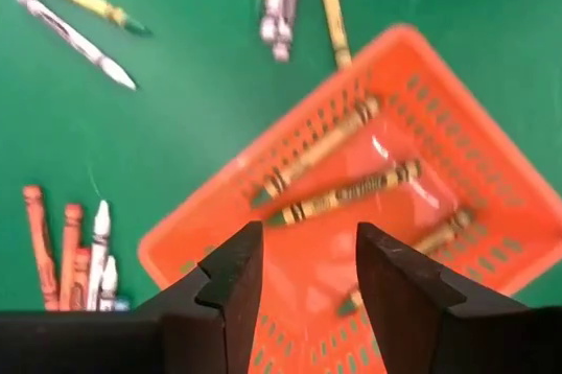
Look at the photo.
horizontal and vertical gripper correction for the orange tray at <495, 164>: 3.1 inches right, 0.5 inches up
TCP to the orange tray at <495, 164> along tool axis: 1.6 inches
